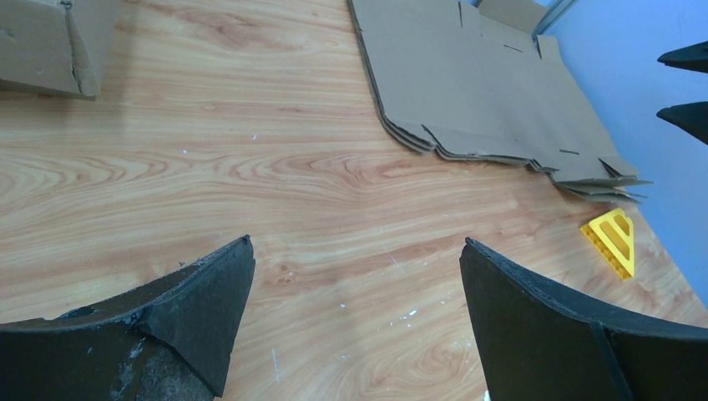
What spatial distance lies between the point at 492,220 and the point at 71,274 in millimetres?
411

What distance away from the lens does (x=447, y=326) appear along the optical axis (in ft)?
1.114

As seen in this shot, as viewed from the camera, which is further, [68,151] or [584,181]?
[584,181]

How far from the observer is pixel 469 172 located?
1.538 ft

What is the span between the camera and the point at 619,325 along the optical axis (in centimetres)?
6.8

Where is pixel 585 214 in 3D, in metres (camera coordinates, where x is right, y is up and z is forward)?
(0.352, -0.017, 0.560)

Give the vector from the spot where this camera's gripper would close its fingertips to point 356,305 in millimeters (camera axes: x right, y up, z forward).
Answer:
(-2, -69, 157)

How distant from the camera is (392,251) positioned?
0.351 metres

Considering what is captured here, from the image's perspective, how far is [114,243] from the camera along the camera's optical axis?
0.244 metres

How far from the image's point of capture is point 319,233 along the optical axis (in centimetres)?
32.3

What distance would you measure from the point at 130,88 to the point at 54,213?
0.409ft

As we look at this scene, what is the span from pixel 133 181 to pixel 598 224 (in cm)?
58.8

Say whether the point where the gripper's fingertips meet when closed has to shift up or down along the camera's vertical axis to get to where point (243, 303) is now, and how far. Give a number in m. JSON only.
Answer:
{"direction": "down", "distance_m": 0.021}

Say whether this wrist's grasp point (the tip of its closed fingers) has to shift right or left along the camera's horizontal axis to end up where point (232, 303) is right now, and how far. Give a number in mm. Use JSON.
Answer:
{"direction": "left", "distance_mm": 43}

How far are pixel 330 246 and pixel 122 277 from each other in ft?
0.514

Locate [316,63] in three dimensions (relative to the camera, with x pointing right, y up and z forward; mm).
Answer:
(-52, 167, 430)

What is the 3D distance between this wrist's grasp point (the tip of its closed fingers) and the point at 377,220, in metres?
0.213

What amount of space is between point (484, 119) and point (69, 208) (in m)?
0.500

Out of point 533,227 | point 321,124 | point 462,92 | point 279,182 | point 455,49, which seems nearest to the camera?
point 279,182

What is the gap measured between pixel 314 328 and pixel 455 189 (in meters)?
0.249

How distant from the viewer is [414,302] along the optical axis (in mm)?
336

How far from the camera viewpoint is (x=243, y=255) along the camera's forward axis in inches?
5.26

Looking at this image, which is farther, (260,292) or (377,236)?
(377,236)

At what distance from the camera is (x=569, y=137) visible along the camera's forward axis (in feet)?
2.145

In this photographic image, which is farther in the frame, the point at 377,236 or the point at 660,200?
the point at 660,200

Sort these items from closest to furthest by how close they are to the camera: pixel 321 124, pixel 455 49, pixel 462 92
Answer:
pixel 321 124 < pixel 462 92 < pixel 455 49

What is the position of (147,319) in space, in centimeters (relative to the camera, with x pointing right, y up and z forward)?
(-4.4, -2.4, 7.3)
